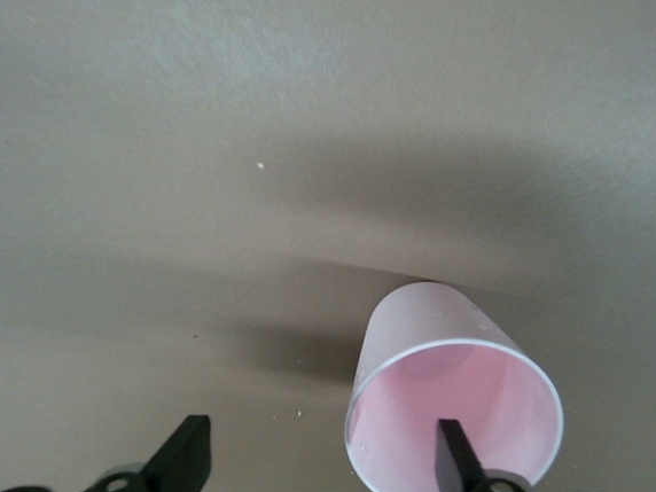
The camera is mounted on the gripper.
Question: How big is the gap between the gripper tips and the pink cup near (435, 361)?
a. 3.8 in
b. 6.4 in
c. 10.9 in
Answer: a. 3.8 in

